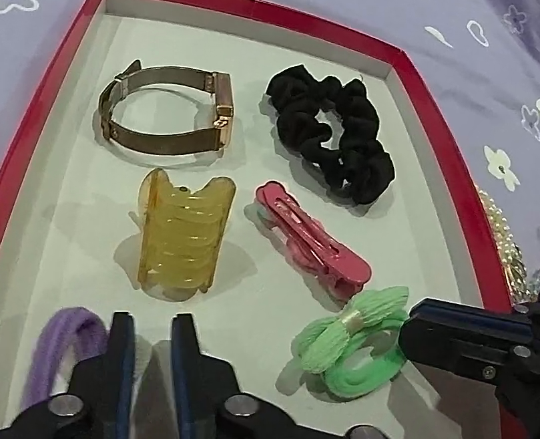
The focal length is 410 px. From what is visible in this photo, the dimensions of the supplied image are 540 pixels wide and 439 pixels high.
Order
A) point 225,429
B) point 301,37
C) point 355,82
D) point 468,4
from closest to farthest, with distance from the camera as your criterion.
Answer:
point 225,429, point 355,82, point 301,37, point 468,4

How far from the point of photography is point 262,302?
151mm

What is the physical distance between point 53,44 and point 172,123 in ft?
0.257

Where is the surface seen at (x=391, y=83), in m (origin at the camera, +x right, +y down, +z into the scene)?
(0.092, -0.095, 0.277)

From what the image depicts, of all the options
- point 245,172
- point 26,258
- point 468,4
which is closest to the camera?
point 26,258

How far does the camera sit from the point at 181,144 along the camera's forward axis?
16.4 centimetres

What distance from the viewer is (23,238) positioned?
12.4 cm

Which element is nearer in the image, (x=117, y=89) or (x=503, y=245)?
(x=117, y=89)

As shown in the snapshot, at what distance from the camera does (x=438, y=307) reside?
144 mm

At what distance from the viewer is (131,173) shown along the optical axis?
0.522 ft

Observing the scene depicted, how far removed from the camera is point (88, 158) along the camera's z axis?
0.508 feet

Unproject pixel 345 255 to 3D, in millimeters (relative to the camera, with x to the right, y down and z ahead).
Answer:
(30, 14, 160)

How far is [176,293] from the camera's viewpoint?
0.139 metres

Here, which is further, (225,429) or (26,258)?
(26,258)

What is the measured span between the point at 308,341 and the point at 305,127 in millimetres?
103

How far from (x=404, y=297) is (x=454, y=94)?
24.5cm

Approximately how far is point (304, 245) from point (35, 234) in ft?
0.333

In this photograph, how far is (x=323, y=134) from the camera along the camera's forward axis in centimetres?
19.6

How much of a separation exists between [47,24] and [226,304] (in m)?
0.174

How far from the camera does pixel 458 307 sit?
143 mm

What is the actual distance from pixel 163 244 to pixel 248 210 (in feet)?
0.171

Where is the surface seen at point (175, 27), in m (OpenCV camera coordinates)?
(-0.052, -0.119, 0.231)

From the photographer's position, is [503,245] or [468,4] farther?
[468,4]
